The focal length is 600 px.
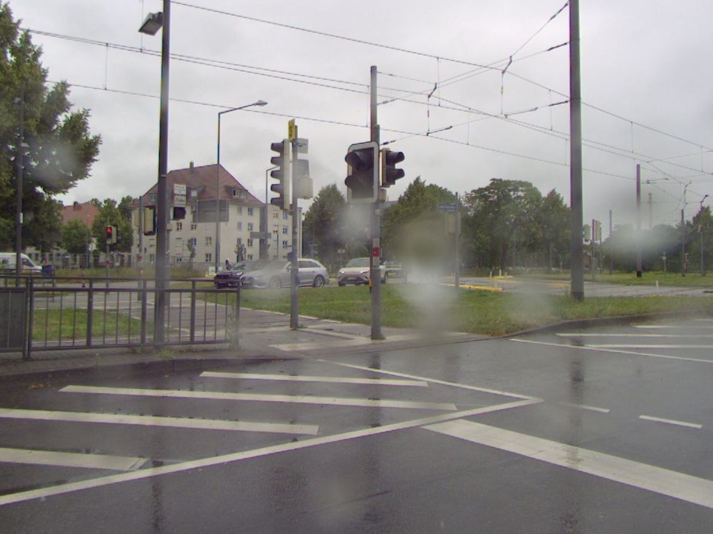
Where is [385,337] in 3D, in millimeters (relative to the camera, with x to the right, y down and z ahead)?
(432, 1096, 9867)

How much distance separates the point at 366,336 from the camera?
9794 mm

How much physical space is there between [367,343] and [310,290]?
1333 cm

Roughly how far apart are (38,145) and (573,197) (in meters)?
24.2

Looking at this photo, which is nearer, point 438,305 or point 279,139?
point 279,139

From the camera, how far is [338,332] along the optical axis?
10.5 m

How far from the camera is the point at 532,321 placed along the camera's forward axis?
464 inches

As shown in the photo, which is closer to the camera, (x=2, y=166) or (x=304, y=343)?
(x=304, y=343)

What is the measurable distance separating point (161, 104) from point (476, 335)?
20.7 ft

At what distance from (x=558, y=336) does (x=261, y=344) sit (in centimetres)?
609

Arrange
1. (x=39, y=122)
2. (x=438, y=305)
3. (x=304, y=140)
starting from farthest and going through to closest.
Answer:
1. (x=39, y=122)
2. (x=438, y=305)
3. (x=304, y=140)

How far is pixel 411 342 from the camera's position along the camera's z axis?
9.59 m

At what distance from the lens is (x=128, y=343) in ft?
24.6

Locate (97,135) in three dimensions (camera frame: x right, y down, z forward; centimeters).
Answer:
(-1247, -606, 2731)

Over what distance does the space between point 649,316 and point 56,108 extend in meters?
26.6

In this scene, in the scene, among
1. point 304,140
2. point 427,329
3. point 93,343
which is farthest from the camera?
point 304,140

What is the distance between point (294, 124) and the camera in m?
12.1

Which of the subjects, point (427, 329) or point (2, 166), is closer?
point (427, 329)

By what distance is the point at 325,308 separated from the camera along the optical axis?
1503 cm

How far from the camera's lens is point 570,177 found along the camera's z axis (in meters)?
17.7

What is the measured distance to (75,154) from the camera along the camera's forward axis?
27.7 meters

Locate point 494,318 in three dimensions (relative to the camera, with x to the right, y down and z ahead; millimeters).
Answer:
(2523, 915, 11657)

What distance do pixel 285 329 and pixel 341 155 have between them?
3216 mm
